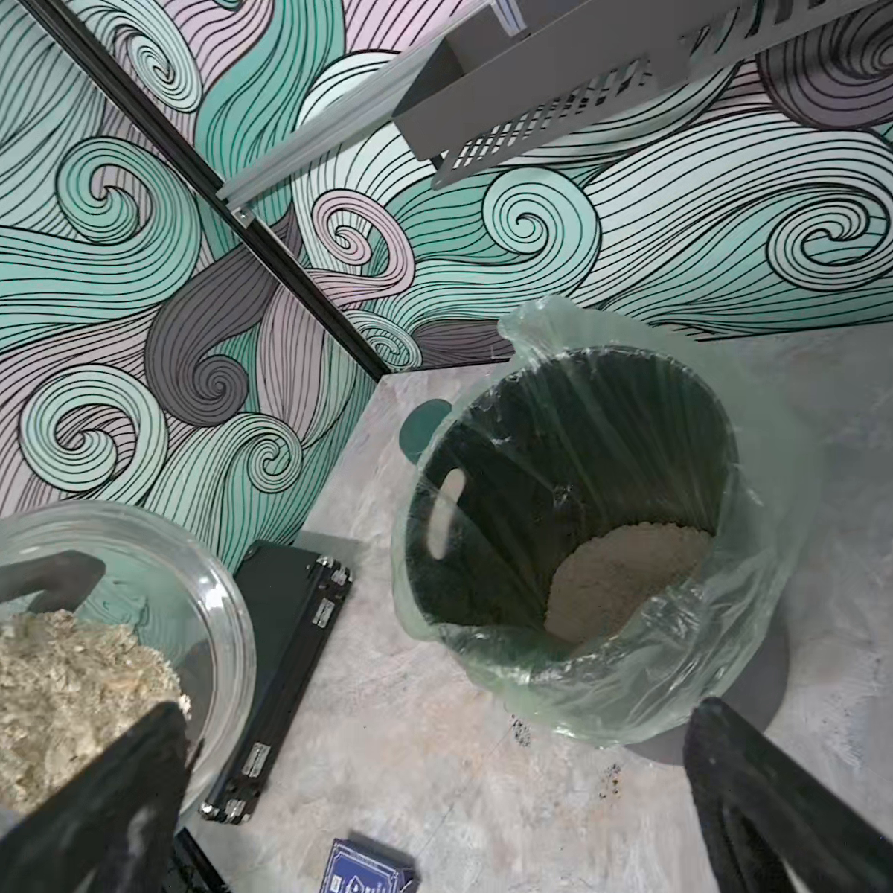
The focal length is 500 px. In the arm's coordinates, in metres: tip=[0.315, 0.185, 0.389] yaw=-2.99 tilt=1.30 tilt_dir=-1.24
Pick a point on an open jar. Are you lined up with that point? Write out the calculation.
Open jar: pixel (46, 618)
Where the gripper would land if lowered vertically: below the picture
Error right in the picture ≈ -0.123 m
Error up in the picture ≈ 0.041 m
Picture right, in the arm's axes = (cos(yaw), sin(yaw)) = (cos(-2.99), sin(-2.99)) = (-0.989, -0.151)
Picture up, in the arm's axes = (-sin(yaw), cos(yaw)) = (0.151, -0.989)
Move = error right × picture right + error up × picture up = -0.123 × (-0.989, -0.151) + 0.041 × (0.151, -0.989) = (0.128, -0.022) m
Goal = tip + move = (0.315, 0.185) + (0.128, -0.022) = (0.443, 0.163) m
Distance to move = √(0.128² + (-0.022)²) = 0.130 m
Lined up (within 0.02 m)? 0.130 ≥ 0.02, so no
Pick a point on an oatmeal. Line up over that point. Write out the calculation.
Oatmeal: pixel (39, 696)
Where the gripper would land if lowered vertically: below the picture
Error right in the picture ≈ -0.118 m
Error up in the picture ≈ 0.020 m
Picture right, in the arm's axes = (cos(yaw), sin(yaw)) = (cos(-2.99), sin(-2.99)) = (-0.989, -0.151)
Picture up, in the arm's axes = (-sin(yaw), cos(yaw)) = (0.151, -0.989)
Move = error right × picture right + error up × picture up = -0.118 × (-0.989, -0.151) + 0.020 × (0.151, -0.989) = (0.120, -0.002) m
Goal = tip + move = (0.315, 0.185) + (0.120, -0.002) = (0.435, 0.183) m
Distance to move = √(0.120² + (-0.002)²) = 0.120 m
Lined up before the move (within 0.02 m)? 0.120 ≥ 0.02, so no
